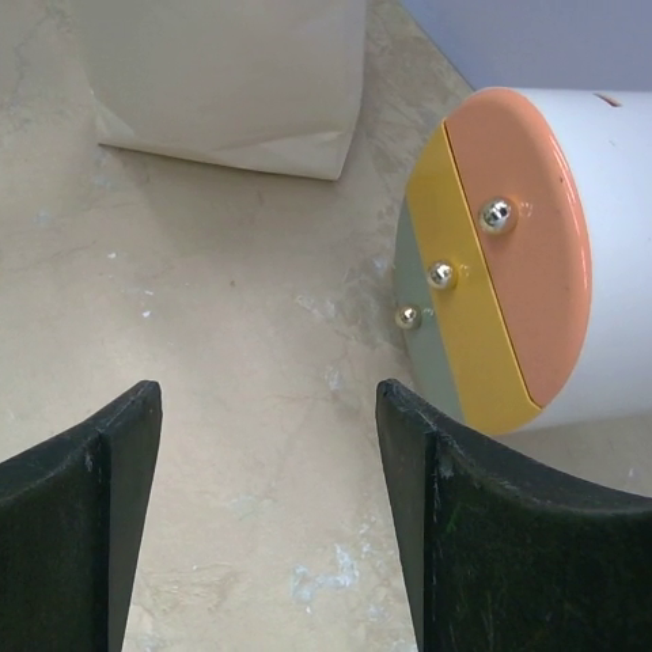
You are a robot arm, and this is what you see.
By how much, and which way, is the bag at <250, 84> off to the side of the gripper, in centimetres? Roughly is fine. left: 2 centimetres
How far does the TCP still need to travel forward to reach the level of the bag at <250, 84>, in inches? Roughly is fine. 15 inches
